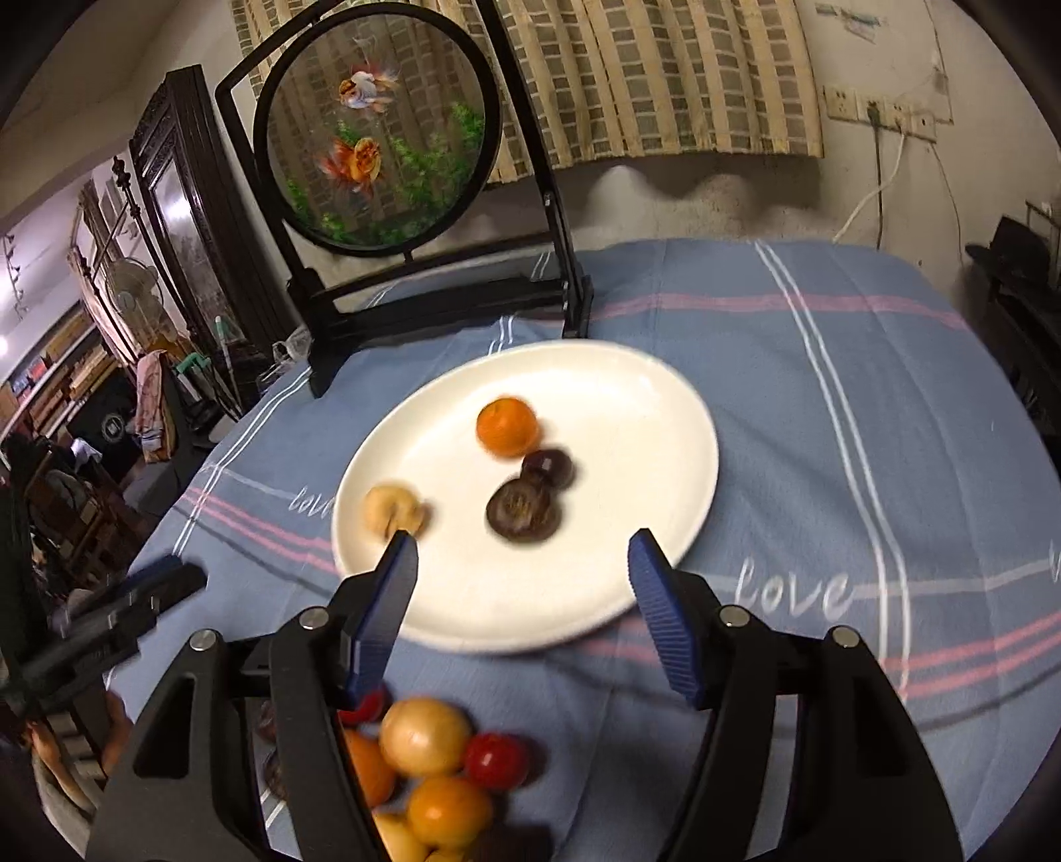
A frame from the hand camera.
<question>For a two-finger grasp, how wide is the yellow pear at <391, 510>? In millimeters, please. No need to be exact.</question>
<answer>Maybe 44 mm.</answer>
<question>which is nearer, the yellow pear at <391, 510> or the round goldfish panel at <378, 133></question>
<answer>It's the yellow pear.</answer>
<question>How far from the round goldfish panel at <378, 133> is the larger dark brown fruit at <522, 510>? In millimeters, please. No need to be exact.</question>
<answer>Somewhere around 384 mm.</answer>
